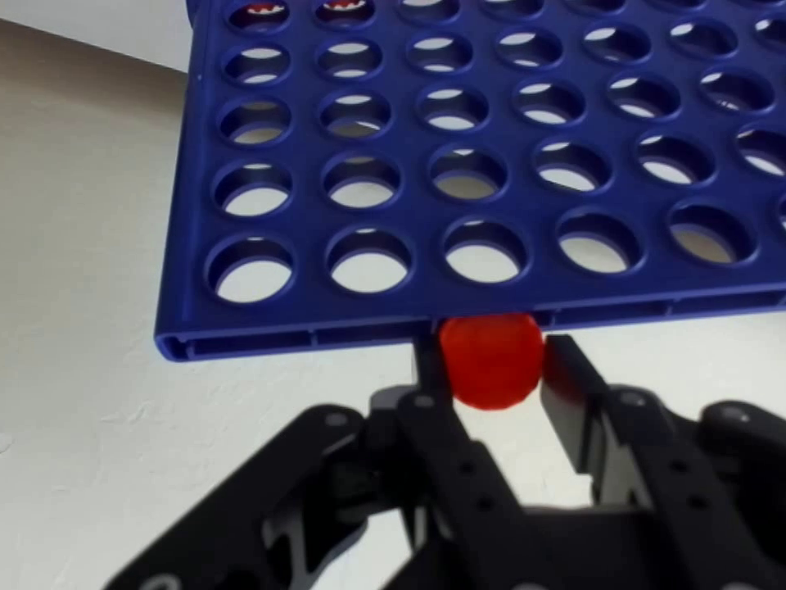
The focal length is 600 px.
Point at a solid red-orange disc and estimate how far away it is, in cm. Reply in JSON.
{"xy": [492, 345], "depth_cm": 16.0}
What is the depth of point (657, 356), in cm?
54.3
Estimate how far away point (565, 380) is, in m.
0.148
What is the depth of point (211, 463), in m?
0.308
